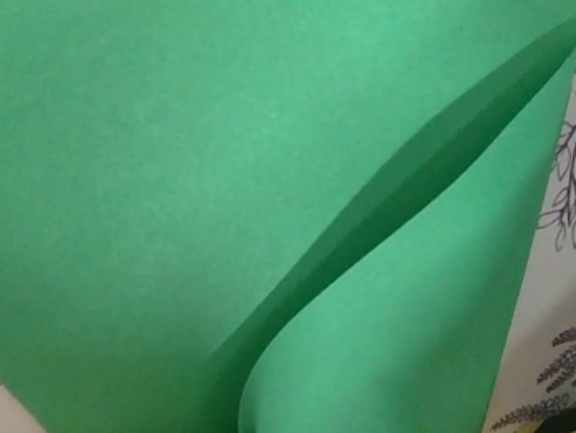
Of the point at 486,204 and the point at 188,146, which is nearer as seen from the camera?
the point at 188,146

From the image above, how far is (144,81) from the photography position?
79mm

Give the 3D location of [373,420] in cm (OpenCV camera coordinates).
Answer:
(1.3, 3.2, 10.1)

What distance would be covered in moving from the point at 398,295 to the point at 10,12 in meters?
0.07

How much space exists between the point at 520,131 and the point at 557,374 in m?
0.05

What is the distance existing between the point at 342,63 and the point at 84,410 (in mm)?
58

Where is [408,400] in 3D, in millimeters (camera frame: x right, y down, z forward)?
(19, 29, 103)

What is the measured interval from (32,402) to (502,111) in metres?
0.08

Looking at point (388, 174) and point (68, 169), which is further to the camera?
point (388, 174)

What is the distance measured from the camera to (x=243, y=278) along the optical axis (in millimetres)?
89

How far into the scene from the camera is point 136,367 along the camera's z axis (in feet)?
0.28

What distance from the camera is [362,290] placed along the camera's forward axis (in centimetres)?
9.6

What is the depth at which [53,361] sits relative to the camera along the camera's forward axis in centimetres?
7.9

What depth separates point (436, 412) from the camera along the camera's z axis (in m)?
0.11

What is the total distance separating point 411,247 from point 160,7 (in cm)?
5.0

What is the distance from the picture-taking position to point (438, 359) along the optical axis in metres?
0.10

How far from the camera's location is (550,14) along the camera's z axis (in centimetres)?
10.5

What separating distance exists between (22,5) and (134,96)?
1.6 centimetres

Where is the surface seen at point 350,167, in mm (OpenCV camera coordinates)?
(9, -7, 94)

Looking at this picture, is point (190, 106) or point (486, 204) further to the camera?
point (486, 204)

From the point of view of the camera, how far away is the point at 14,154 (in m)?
0.07
